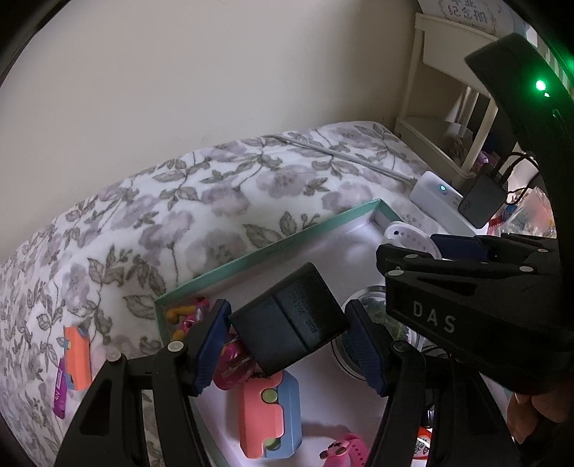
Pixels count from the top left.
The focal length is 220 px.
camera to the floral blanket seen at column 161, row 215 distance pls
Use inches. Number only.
9.3

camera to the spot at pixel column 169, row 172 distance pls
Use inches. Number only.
11.1

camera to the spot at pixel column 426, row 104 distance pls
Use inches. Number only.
14.9

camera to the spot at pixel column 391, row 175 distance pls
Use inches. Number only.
10.9

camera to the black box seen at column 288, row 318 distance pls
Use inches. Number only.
4.0

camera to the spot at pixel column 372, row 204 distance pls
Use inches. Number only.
8.1

